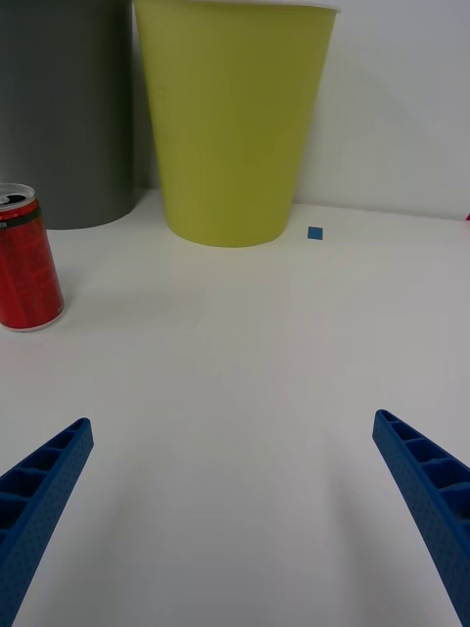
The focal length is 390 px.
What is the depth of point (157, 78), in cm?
36.1
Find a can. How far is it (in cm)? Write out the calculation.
Position in the image: (27, 260)
Edge pixels: (31, 188), (31, 328)
Size in the image = 328 − 188 = 140 px
Real size ≈ 10.6 cm
Depth = focal length × real size ÷ size in the image = 390 × 10.6 ÷ 140 = 29.5 cm
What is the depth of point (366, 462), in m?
0.228
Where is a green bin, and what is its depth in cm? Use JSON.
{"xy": [236, 119], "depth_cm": 35.8}
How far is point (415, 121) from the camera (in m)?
0.502
